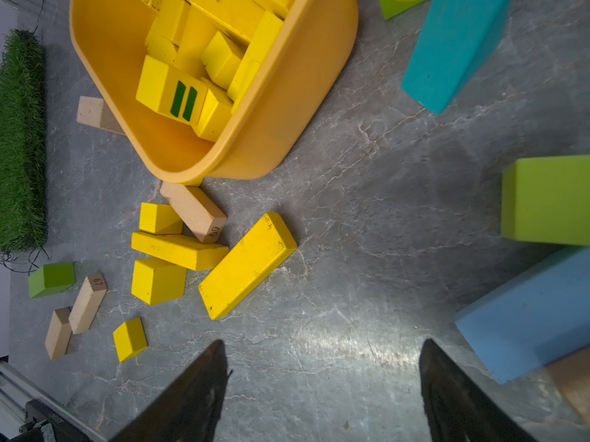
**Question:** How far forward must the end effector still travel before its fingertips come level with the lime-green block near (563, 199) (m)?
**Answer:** Around 0.020 metres

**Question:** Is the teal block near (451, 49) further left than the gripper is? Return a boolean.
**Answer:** False

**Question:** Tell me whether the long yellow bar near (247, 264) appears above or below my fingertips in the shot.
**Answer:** Above

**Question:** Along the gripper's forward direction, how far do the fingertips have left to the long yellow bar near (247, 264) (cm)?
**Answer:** Around 8.1 centimetres

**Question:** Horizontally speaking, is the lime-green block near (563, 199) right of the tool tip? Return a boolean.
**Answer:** True

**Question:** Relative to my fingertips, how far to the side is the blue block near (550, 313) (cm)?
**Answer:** Right 9.3 centimetres

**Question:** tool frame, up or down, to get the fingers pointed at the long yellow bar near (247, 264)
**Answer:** Down

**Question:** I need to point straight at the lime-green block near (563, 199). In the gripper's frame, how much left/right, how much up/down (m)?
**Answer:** Right 0.087 metres, then up 0.052 metres

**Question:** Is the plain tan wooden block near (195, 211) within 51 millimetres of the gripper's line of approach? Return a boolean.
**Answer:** False

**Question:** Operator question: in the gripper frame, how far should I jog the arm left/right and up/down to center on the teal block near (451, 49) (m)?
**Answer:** Right 0.061 metres, then up 0.101 metres

